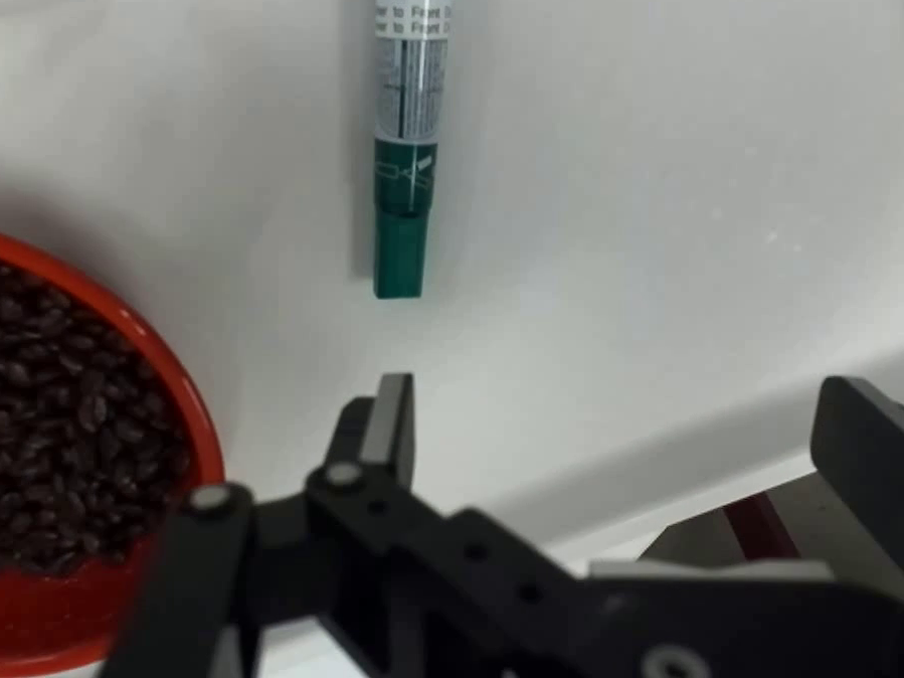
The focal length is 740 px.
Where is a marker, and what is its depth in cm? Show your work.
Location: (406, 168)
Edge pixels: (376, 125), (438, 126)
Span in the image = √((438 − 376)² + (126 − 125)²) = 62 px
Real span ≈ 1.9 cm
Depth = focal length × real span ÷ span in the image = 740 × 1.9 ÷ 62 = 22.7 cm
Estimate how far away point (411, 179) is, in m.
0.229
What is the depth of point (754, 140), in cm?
25.4
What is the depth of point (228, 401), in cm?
27.3
